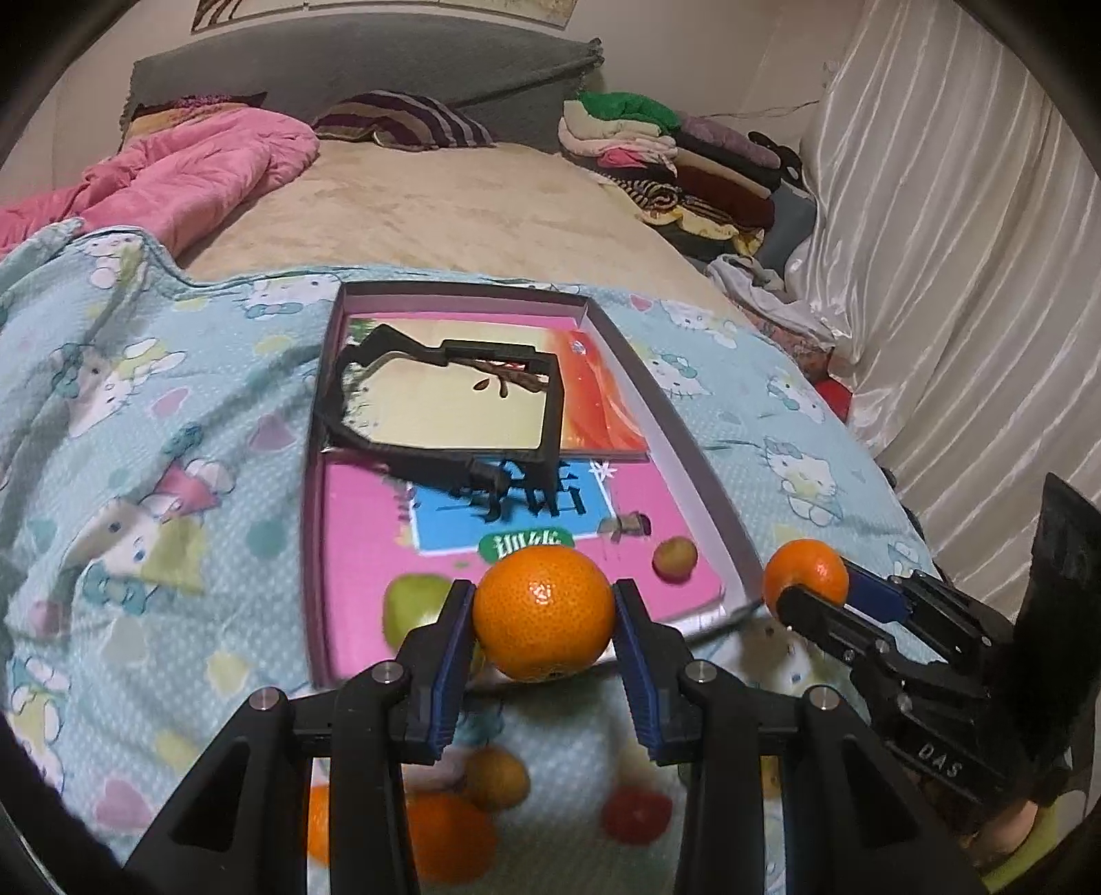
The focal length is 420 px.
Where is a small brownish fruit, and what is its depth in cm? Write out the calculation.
Position in the image: (674, 555)
Edges: (651, 560), (698, 560)
Size in pixels = 698 - 651 = 47 px
True size ~ 2.6 cm
Depth = focal length * true size / size in pixels = 420 * 2.6 / 47 = 23.2 cm
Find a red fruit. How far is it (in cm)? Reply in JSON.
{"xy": [636, 815], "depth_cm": 13.3}
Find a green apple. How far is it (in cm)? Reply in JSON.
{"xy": [412, 606], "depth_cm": 14.4}
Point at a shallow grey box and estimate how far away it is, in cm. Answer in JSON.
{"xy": [695, 454], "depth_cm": 26.5}
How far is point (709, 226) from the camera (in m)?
1.332
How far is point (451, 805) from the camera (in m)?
0.117
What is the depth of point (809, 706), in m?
0.062
